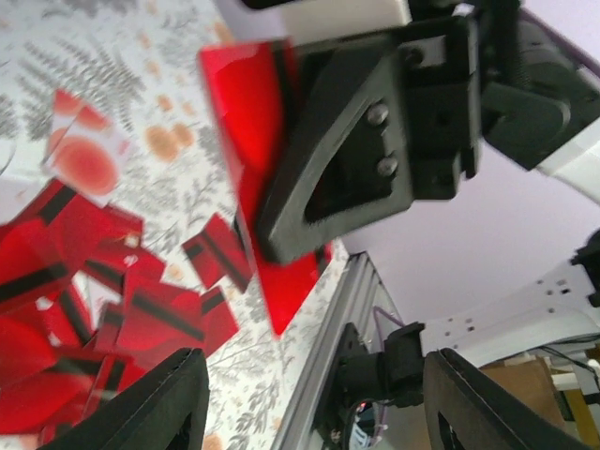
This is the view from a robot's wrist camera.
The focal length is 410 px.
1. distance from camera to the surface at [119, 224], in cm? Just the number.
35.0
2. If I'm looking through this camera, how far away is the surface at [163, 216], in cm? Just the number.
39.9
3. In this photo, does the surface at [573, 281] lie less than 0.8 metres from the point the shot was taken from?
Yep
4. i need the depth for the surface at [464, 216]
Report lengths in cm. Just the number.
72.9
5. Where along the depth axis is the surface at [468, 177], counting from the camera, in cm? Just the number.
17.0
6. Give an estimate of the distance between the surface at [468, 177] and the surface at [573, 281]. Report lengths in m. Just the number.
0.293
